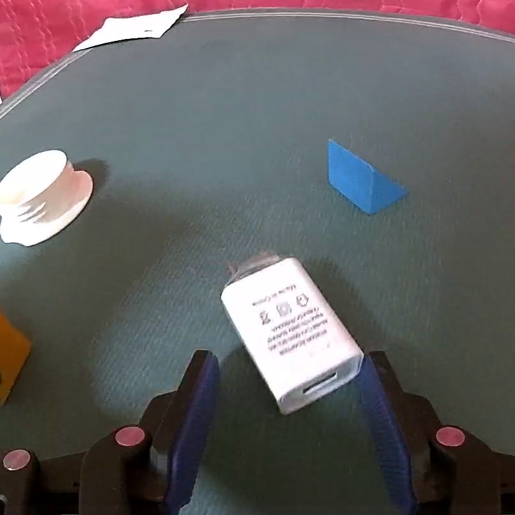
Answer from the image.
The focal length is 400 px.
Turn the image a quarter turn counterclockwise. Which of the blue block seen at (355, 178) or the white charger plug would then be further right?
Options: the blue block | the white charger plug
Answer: the white charger plug
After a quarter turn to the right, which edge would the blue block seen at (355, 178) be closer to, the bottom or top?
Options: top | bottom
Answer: bottom
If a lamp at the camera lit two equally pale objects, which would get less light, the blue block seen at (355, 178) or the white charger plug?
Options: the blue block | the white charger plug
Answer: the blue block
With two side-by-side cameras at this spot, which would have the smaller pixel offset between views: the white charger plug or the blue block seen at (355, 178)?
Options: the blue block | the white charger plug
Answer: the blue block
